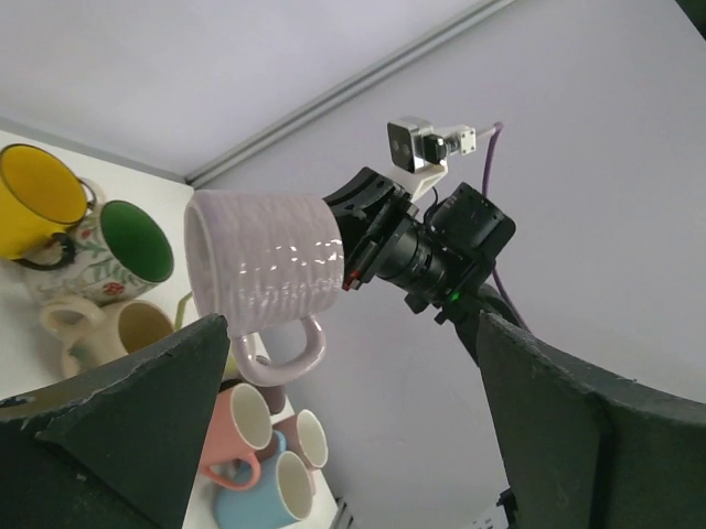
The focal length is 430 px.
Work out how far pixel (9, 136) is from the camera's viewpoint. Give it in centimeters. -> About 52.0 centimeters
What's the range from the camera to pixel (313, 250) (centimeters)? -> About 27.9 centimeters
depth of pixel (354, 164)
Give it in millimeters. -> About 850 millimeters
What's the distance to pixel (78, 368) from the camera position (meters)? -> About 0.409 meters
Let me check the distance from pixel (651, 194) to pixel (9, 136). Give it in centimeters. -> About 94.1 centimeters
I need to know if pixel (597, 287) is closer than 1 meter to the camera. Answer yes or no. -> Yes
